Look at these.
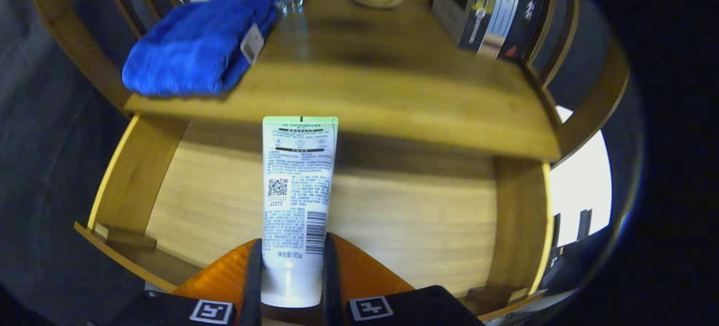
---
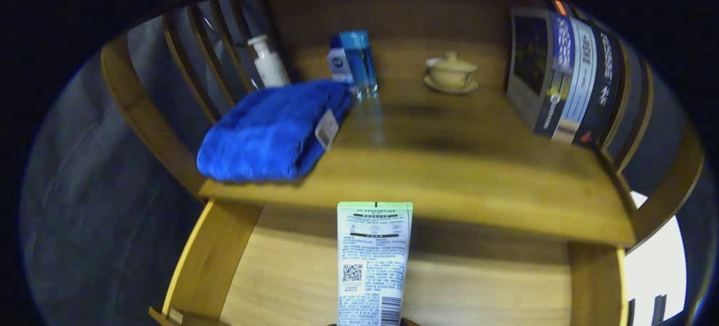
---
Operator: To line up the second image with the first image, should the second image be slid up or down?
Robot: up
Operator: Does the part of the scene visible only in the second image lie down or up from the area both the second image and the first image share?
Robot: up
